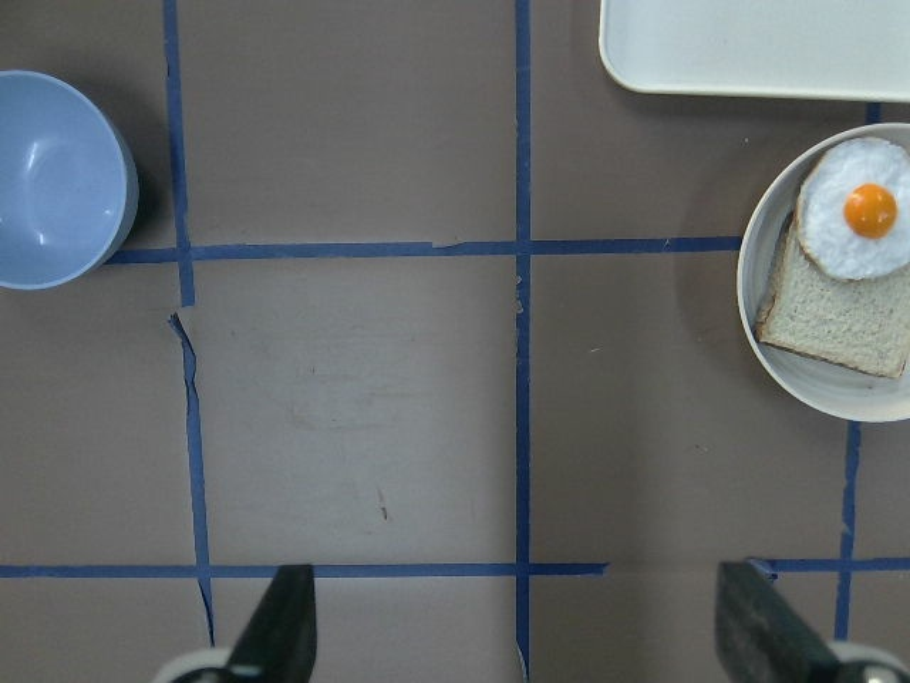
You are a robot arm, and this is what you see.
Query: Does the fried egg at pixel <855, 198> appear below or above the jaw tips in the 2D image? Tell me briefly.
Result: In the 2D image, the fried egg at pixel <855, 198> is above the jaw tips.
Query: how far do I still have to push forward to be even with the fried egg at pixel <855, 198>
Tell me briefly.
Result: Roughly 0.28m ahead of the tips.
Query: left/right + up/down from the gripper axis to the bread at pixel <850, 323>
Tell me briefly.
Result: About 0.25m to the right and 0.04m up.
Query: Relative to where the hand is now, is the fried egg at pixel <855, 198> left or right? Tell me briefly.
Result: Right.
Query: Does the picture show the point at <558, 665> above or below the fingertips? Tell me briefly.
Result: The point at <558, 665> appears below the fingertips in the picture.
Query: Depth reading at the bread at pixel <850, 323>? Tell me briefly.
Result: About 0.45m.
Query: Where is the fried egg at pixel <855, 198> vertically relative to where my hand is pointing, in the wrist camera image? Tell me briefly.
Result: Offset is 0.12m up.
